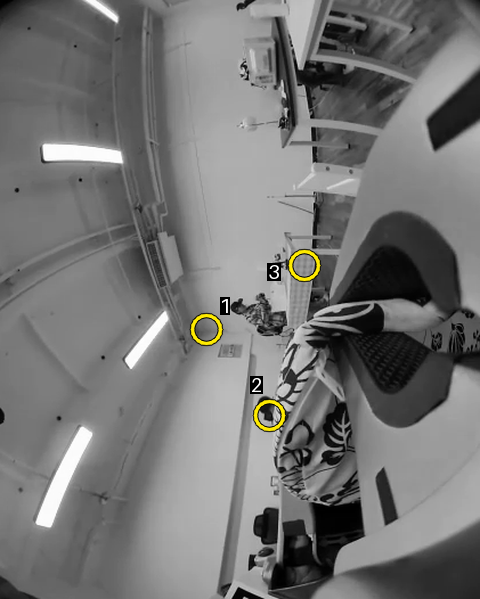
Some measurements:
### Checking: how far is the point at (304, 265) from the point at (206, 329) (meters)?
about 3.54 m

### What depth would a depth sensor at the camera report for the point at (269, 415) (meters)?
about 2.25 m

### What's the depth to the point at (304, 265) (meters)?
about 1.72 m

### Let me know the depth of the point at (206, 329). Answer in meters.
about 4.64 m

